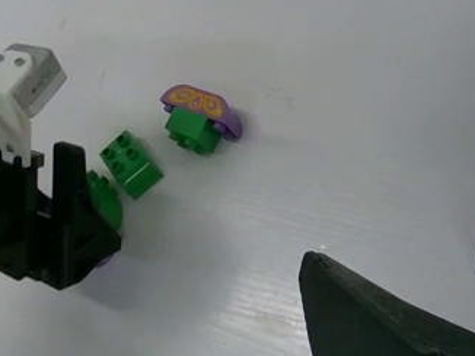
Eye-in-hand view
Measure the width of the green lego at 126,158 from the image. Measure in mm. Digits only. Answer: 33
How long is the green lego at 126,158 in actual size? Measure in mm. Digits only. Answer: 49
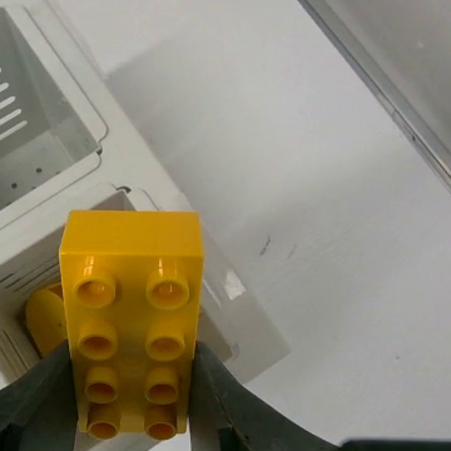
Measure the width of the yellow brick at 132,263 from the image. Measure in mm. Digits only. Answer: 31
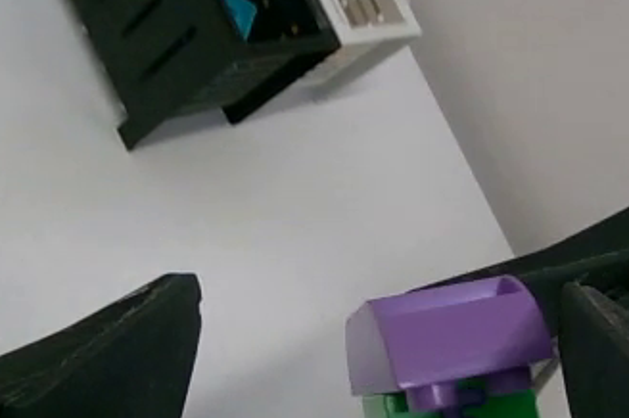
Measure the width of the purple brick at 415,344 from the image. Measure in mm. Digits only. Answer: 21
